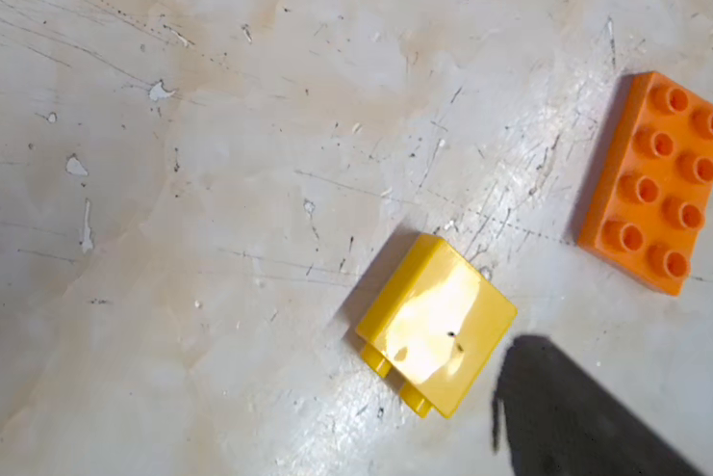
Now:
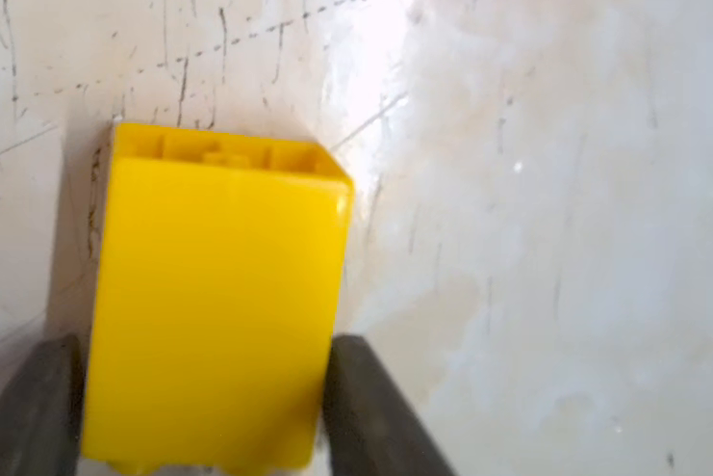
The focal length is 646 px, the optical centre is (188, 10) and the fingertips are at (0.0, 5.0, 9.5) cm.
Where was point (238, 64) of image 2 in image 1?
[506, 234]
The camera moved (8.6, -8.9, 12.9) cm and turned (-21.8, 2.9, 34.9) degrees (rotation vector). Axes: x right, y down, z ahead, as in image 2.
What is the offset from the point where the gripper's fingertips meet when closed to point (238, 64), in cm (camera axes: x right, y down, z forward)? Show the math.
Same point in image 1: (506, 234)
Lens distortion: small, but non-square pixels can throw off triangulation
Depth ≈ 9.5 cm
Right of the camera = (x - centre x) * depth / focal length = (238 - 188) * 9.5 / 646 = 0.7 cm
Down from the camera = (y - centre y) * depth / focal length = (64 - 10) * 9.5 / 646 = 0.8 cm
From the fingertips = (right, down, depth) - fingertips = (0.7, 0.8, 9.5) - (0.0, 5.0, 9.5) = (0.7, -4.2, 0.0) cm
Would closing now pinch that exact spot? no
